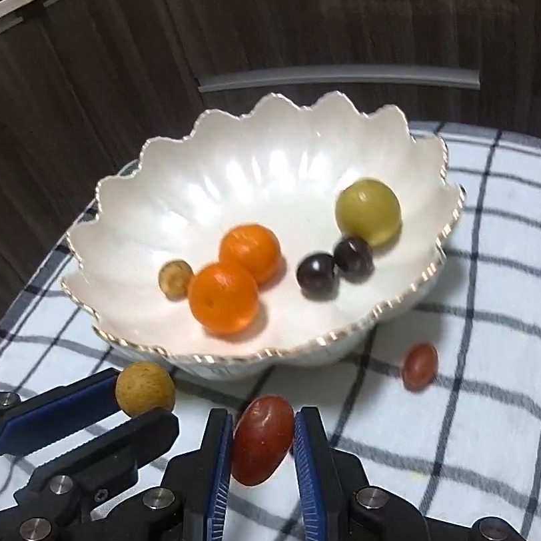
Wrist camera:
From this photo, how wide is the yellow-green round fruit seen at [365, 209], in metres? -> About 0.047m
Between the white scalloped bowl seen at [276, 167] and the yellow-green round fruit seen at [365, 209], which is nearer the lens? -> The yellow-green round fruit
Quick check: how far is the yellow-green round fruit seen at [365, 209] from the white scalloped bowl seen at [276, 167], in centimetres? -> About 13.4cm
